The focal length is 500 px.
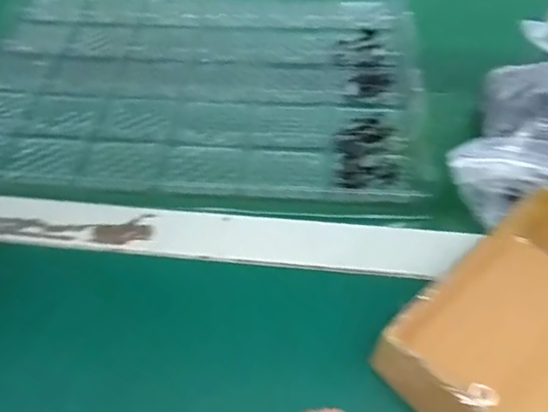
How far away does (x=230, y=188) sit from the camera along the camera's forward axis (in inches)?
16.35

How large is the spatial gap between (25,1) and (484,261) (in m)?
0.57

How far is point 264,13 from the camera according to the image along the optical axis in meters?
0.58

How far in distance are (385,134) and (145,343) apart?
26.2 centimetres

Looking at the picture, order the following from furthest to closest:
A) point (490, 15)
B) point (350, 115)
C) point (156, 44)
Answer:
point (490, 15) > point (156, 44) > point (350, 115)

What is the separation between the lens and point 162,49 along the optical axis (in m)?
0.55

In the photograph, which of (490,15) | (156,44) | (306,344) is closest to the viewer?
(306,344)

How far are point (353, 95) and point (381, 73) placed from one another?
1.70 inches

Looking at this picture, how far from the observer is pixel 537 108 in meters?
0.38

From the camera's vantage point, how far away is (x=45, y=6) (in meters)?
0.58

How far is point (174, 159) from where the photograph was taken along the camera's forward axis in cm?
42.9

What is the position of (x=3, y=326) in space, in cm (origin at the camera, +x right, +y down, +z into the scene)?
(-18.1, 8.0, 32.7)

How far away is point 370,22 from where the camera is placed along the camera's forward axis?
1.838ft

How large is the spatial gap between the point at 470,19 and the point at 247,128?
38.7 centimetres

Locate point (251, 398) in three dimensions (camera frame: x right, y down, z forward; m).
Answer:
(-0.016, 0.134, 0.349)

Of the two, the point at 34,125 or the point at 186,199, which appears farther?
the point at 34,125

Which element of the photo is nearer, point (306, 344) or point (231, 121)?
point (306, 344)

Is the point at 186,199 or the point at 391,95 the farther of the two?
the point at 391,95

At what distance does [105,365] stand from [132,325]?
3.1cm

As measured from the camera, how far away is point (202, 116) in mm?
469

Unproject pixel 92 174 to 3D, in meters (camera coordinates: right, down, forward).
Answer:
(-0.158, -0.027, 0.425)

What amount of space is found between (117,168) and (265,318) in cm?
18.7

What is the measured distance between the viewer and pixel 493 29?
66.7 cm
